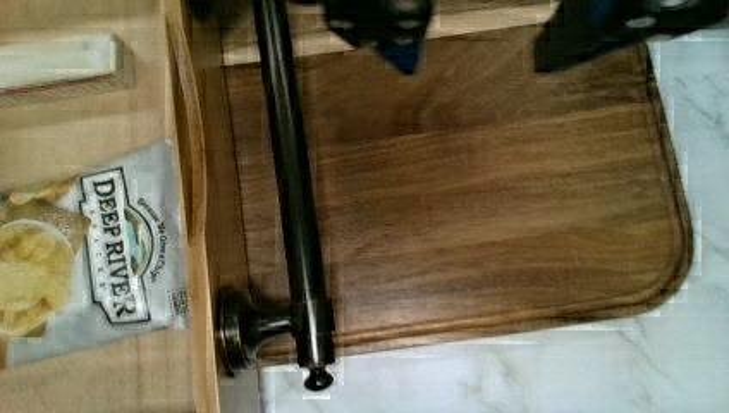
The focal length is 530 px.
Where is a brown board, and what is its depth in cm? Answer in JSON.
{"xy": [480, 207], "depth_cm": 38.1}
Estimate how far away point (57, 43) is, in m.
0.358
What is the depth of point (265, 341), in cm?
30.2
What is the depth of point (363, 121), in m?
0.395
